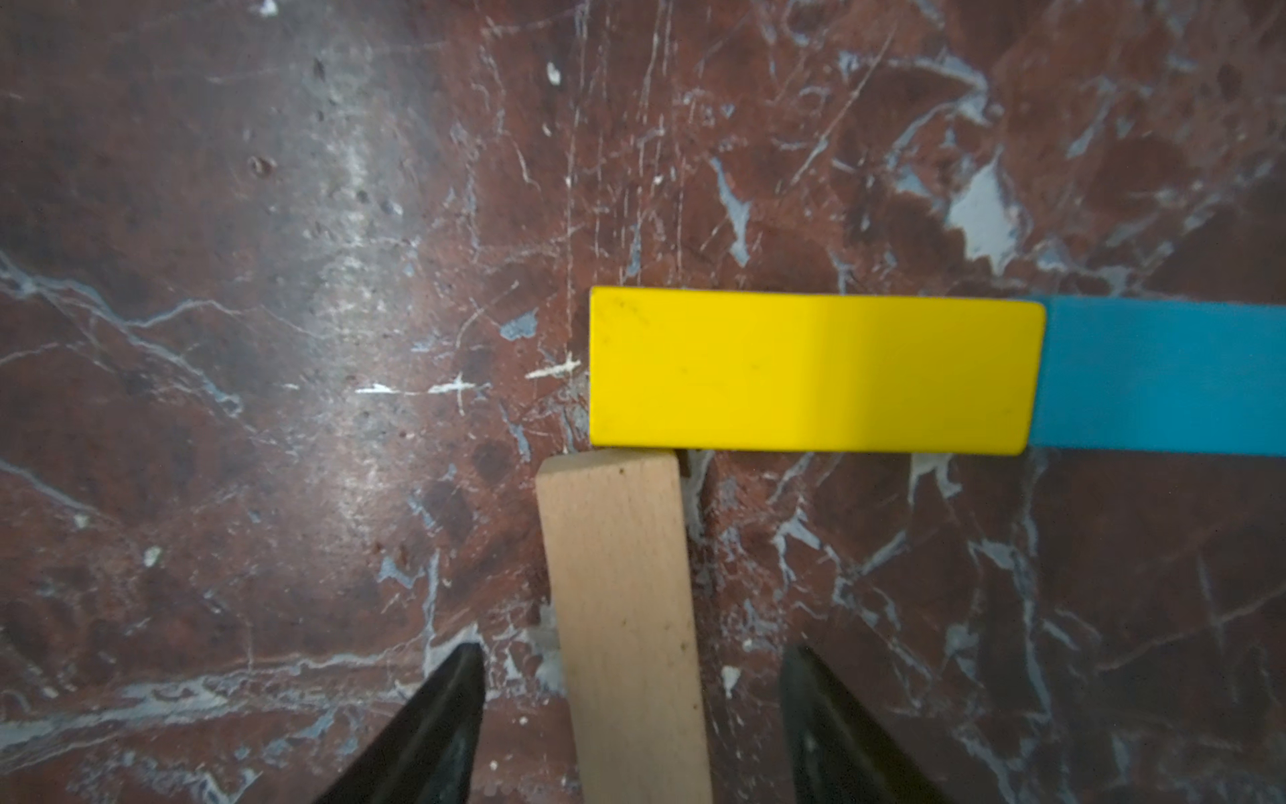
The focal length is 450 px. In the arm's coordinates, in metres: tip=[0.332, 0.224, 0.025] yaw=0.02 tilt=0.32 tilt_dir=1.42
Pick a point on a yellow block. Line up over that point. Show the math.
Yellow block: at (717, 370)
Going straight down, the gripper lands at: (631, 647)
Gap right in the image ≈ 0.016 m
Gap up in the image ≈ 0.058 m
Image right, in the arm's axes = (cos(yaw), sin(yaw)) = (cos(0.02), sin(0.02)) = (1.000, 0.020)
Image up, in the arm's axes = (-sin(yaw), cos(yaw)) = (-0.020, 1.000)
Move = gap right × image right + gap up × image up = 0.016 × (1.000, 0.020) + 0.058 × (-0.020, 1.000) = (0.015, 0.058) m
Goal = tip + move = (0.332, 0.224) + (0.015, 0.058) = (0.347, 0.282) m
Length of the move = √(0.015² + 0.058²) = 0.060 m
Lined up before the move (within 0.02 m)? 0.060 ≥ 0.02, so no
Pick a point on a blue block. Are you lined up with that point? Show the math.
Blue block: at (1159, 375)
Going straight down, the gripper lands at: (631, 647)
Gap right in the image ≈ 0.108 m
Gap up in the image ≈ 0.057 m
Image right, in the arm's axes = (cos(yaw), sin(yaw)) = (cos(0.02), sin(0.02)) = (1.000, 0.020)
Image up, in the arm's axes = (-sin(yaw), cos(yaw)) = (-0.020, 1.000)
Move = gap right × image right + gap up × image up = 0.108 × (1.000, 0.020) + 0.057 × (-0.020, 1.000) = (0.107, 0.059) m
Goal = tip + move = (0.332, 0.224) + (0.107, 0.059) = (0.439, 0.283) m
Length of the move = √(0.107² + 0.059²) = 0.122 m
Lined up (within 0.02 m)? 0.122 ≥ 0.02, so no
